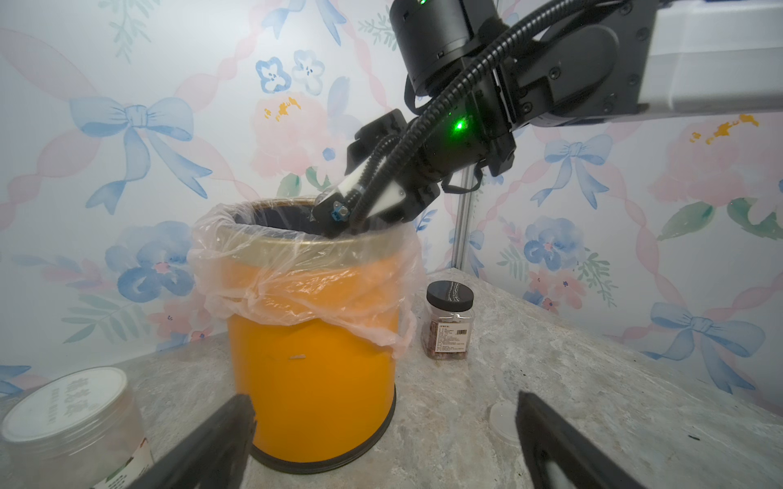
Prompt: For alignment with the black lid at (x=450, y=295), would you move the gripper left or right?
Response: Right.

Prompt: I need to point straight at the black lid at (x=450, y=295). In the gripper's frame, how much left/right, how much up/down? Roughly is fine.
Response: Right 12 cm, down 20 cm.

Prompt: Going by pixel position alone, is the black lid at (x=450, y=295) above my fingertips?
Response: Yes.

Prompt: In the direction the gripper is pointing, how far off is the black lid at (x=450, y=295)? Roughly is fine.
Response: About 34 cm.

